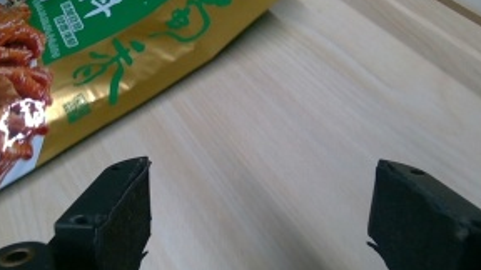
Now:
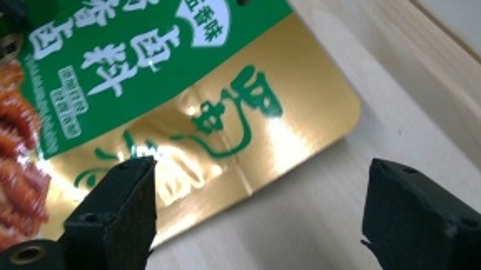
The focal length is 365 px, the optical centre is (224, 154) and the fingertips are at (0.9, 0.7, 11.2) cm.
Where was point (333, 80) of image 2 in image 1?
out of view
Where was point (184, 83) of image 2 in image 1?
[159, 1]
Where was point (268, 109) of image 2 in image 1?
[221, 1]
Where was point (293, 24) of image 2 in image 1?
out of view
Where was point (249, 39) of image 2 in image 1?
out of view
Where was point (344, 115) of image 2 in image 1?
out of view
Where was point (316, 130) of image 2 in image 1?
[255, 5]
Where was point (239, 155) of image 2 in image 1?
[202, 36]
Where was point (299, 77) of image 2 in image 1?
out of view
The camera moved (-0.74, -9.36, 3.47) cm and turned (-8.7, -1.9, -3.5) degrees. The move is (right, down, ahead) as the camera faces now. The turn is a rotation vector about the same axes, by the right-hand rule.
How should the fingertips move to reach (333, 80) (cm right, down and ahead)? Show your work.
Same point in image 1: out of view, so can't triangulate
Depth by eye ≈ 14.0 cm
Right of the camera = (x − centre x) × depth / focal length = (333 − 224) × 14.0 / 365 = 4.2 cm
Down from the camera = (y − centre y) × depth / focal length = (80 − 154) × 14.0 / 365 = -2.8 cm
Offset = (right, down, depth) − fingertips = (4.2, -2.8, 14.0) − (0.9, 0.7, 11.2) = (3.3, -3.5, 2.8) cm
Would closing now pinch that exact spot? no
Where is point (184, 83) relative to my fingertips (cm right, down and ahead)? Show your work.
Same point in image 1: (159, 1)
Lens distortion: small
Without the rotation = (159, 1) rotated by (8.7, 1.9, 3.5) degrees = (179, -72)
Disparity in y = -72 − 83 = -155 px
Pixels from centre = -72 − 154 = -226 px
Depth = (focal length × move down − pixels from centre × move ahead) / disparity = (365 × (-9.36) − (-226) × 3.47) / (-155) = (-3416.4 − (-784.22)) / (-155) = -2632.18 / (-155) = 17.0 cm
Right of the camera = (x − centre x) × depth / focal length = (184 − 224) × 17.0 / 365 = -1.9 cm
Down from the camera = (y − centre y) × depth / focal length = (83 − 154) × 17.0 / 365 = -3.3 cm
Offset = (right, down, depth) − fingertips = (-1.9, -3.3, 17.0) − (0.9, 0.7, 11.2) = (-2.8, -4.0, 5.8) cm
Would closing now pinch that exact spot? no
